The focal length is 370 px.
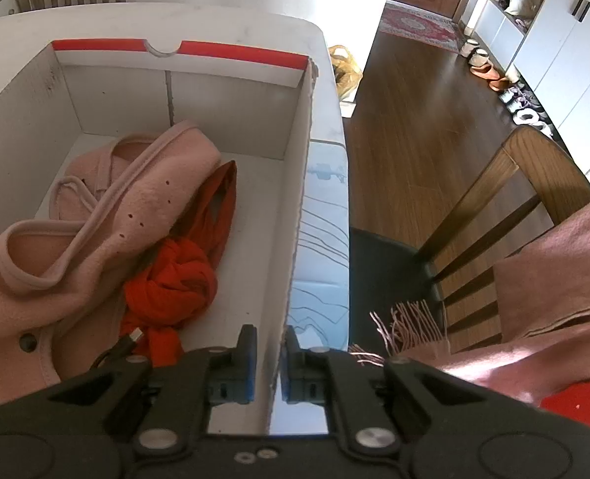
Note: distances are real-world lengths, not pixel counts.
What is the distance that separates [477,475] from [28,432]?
0.082 metres

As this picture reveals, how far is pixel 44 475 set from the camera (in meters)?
0.040

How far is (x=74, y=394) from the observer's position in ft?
0.233

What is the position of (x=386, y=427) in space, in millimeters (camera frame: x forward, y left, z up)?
(64, -18, -37)

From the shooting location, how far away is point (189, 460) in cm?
5.3

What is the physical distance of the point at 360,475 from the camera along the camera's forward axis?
0.165 feet

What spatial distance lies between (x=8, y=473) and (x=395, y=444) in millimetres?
70

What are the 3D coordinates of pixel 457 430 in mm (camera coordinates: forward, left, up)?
(59, -32, -36)

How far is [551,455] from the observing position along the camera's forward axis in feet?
0.150

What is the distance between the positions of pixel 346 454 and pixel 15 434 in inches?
2.51

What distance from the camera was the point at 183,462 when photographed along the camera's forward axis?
0.171 ft

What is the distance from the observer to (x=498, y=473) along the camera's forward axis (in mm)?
45

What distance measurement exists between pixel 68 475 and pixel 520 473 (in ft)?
0.248

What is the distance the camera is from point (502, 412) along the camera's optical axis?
0.062 m
